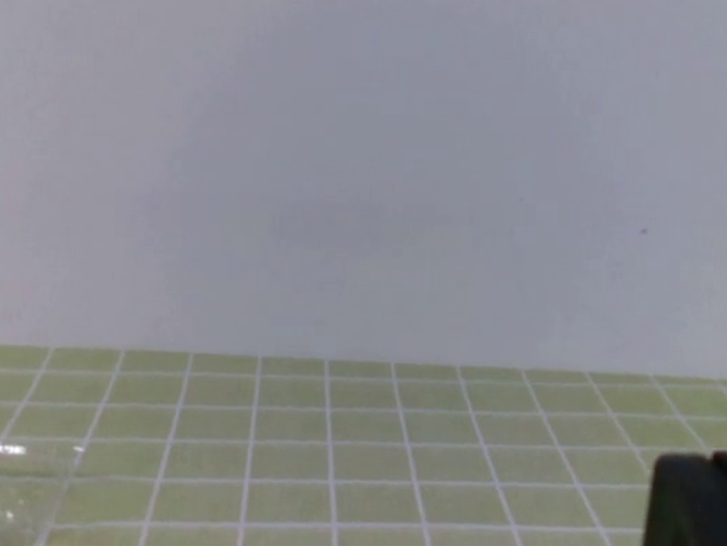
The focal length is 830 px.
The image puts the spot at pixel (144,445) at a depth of 48 cm.
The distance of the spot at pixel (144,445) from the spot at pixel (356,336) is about 17 cm.
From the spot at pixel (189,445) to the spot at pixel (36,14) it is 26 cm.
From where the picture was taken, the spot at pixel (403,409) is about 54 cm away.
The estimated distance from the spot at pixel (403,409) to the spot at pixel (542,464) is 10 cm.
